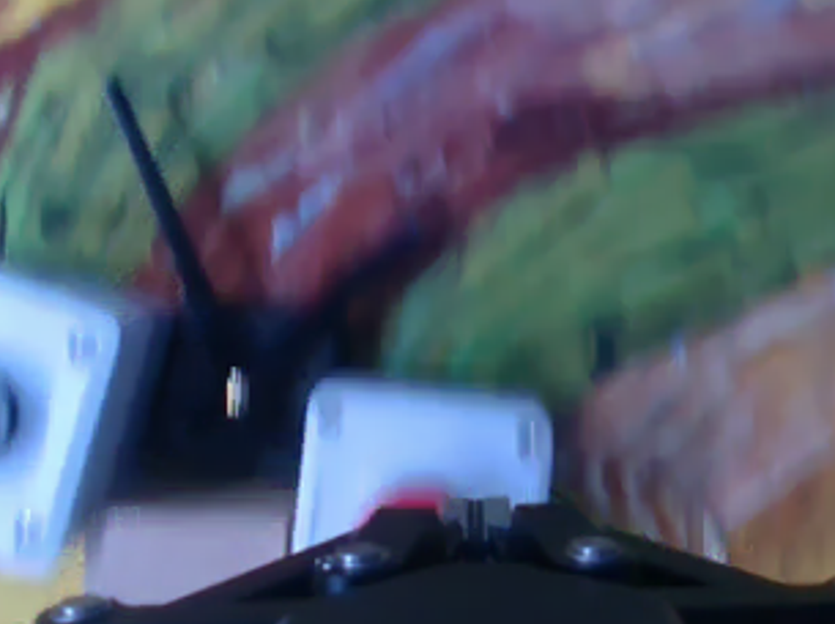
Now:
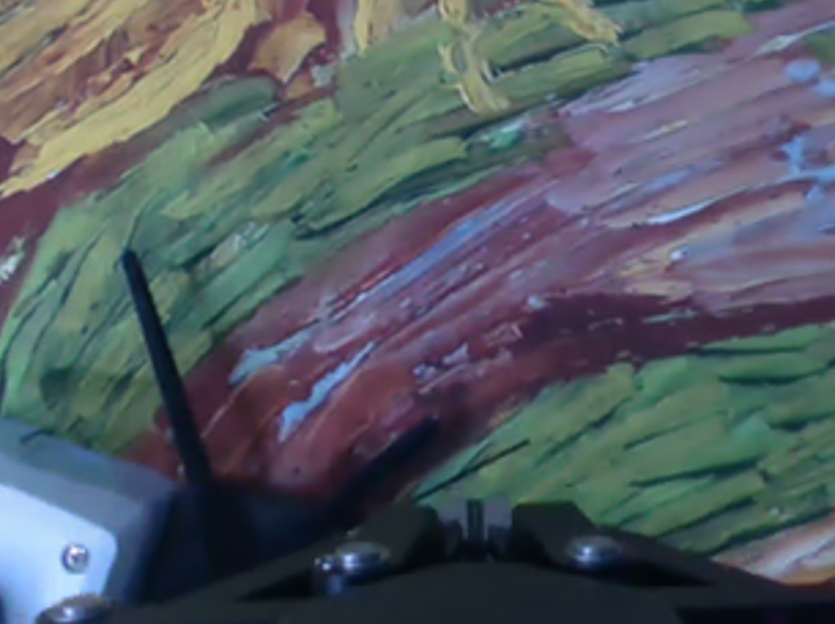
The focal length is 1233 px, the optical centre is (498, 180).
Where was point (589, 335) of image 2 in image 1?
[558, 133]
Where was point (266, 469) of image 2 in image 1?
[263, 285]
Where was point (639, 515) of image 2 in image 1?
[619, 301]
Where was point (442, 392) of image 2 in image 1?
[422, 200]
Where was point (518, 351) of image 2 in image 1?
[492, 155]
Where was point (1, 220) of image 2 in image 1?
out of view
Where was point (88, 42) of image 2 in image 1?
out of view
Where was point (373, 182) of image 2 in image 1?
[340, 3]
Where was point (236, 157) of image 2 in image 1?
out of view
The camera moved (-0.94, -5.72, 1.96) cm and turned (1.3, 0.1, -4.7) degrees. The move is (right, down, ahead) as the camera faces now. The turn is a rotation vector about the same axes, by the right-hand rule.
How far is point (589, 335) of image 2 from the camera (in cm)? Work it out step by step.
In image 1: (558, 133)
Lens distortion: small
Without the rotation = (558, 133) rotated by (-1.3, -0.1, 4.7) degrees = (558, 166)
Disparity in y = 166 - 335 = -169 px
Pixels from centre = 166 - 180 = -14 px
Depth = (focal length * move down - pixels from centre * move ahead) / disparity = (1233 * (-5.72) - (-14) * 1.96) / (-169) = (-7052.76 - (-27.44)) / (-169) = -7025.32 / (-169) = 41.6 cm
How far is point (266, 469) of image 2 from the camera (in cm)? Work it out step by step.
In image 1: (263, 285)
Lens distortion: small
Without the rotation = (263, 285) rotated by (-1.3, -0.1, 4.7) degrees = (251, 293)
Disparity in y = 293 - 469 = -176 px
Pixels from centre = 293 - 180 = 113 px
Depth = (focal length * move down - pixels from centre * move ahead) / disparity = (1233 * (-5.72) - 113 * 1.96) / (-176) = (-7052.76 - 221.48) / (-176) = -7274.24 / (-176) = 41.3 cm
